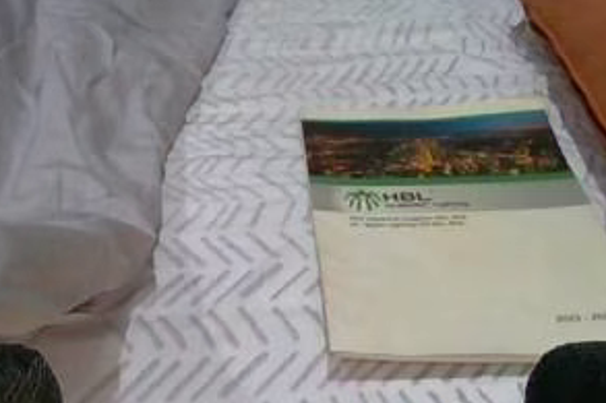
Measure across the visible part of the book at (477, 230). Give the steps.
Physical size ≈ 19.8 cm
Opposite edges: (317, 248), (599, 218)
Size in pixels = √((599 - 317)² + (248 - 218)²) = 284 px
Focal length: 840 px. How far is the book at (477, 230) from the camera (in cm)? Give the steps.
Distance from the camera = focal length · physical size / size in pixels = 840 · 19.8 / 284 = 58.6 cm
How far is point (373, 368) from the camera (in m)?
0.500
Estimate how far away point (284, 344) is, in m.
0.510
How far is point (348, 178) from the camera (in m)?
0.620
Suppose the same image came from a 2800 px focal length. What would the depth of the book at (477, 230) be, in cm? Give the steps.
Distance from the camera = focal length · physical size / size in pixels = 2800 · 19.8 / 284 = 195.2 cm
